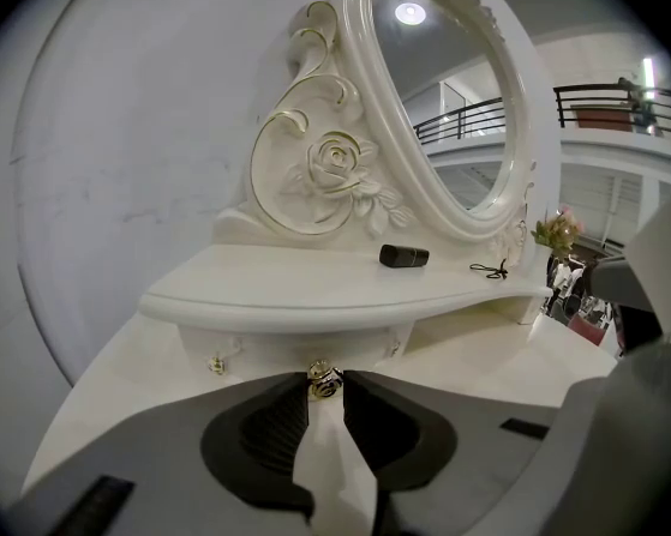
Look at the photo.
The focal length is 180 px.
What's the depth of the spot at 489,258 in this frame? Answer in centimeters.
34.3 centimeters.
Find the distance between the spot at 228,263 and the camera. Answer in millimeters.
128 millimeters.
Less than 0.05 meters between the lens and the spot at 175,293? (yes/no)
No.
